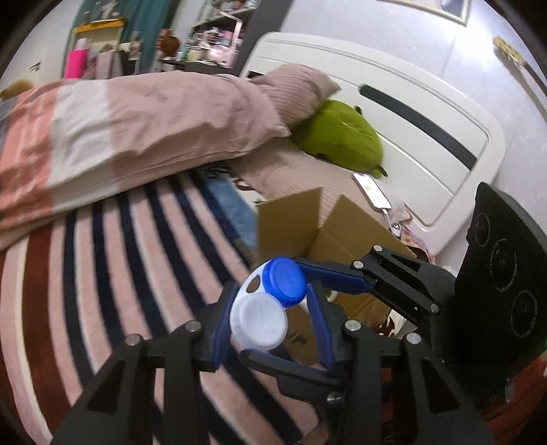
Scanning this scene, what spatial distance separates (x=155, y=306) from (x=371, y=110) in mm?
897

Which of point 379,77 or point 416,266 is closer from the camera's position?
point 416,266

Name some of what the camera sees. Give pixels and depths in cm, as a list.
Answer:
- phone (371, 190): 53.5 cm
- open cardboard box (328, 233): 33.6 cm
- white headboard (410, 137): 57.3 cm
- green plush (342, 140): 58.7 cm

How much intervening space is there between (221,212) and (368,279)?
389 mm

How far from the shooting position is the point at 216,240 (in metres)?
0.399

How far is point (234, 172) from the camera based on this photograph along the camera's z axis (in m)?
0.590

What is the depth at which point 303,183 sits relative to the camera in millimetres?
516

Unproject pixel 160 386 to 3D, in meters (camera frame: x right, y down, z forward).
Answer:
(-0.141, 0.194, 0.181)

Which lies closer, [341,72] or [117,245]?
[117,245]

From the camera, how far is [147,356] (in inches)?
2.50

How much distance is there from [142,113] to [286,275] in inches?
18.58

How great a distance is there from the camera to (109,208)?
0.355m

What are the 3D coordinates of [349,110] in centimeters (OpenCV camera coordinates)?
(26.6, -41.8, 60.8)

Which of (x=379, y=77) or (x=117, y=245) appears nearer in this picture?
(x=117, y=245)

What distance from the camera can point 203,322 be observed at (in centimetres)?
8.3

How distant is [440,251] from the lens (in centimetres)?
62.3

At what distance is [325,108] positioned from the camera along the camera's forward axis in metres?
0.605

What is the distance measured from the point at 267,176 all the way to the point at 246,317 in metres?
0.486
